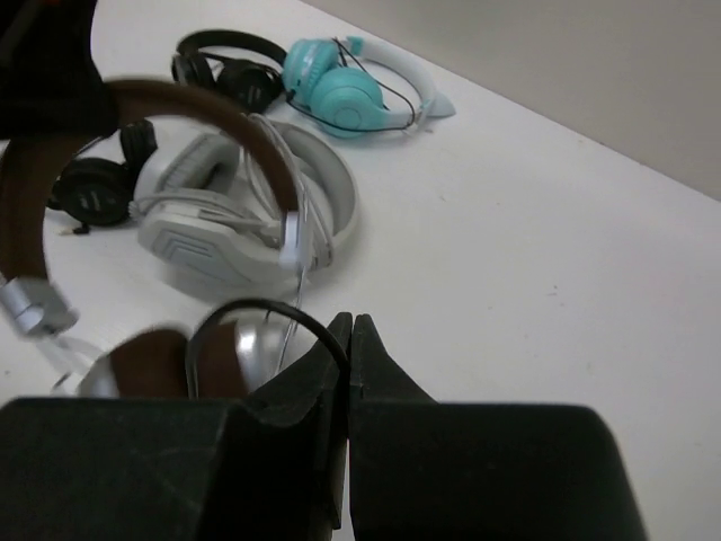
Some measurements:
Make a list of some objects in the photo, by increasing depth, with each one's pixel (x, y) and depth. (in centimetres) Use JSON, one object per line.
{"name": "white headphones", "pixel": [206, 233], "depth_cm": 36.3}
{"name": "black headphones", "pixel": [94, 191], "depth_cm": 41.8}
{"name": "turquoise headphones", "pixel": [346, 103], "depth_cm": 51.7}
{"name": "black headphones", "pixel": [255, 86], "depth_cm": 53.2}

